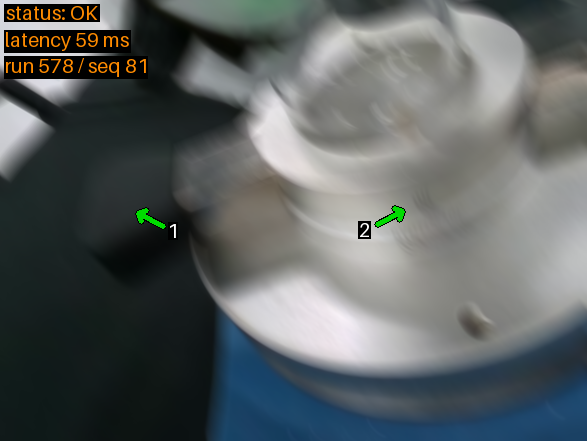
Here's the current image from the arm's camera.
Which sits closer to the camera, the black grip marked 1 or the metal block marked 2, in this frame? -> The metal block, it seems.
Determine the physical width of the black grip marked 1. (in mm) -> The black grip marked 1: about 31 millimeters.
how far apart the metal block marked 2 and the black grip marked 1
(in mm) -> About 77 millimeters, straight-line.
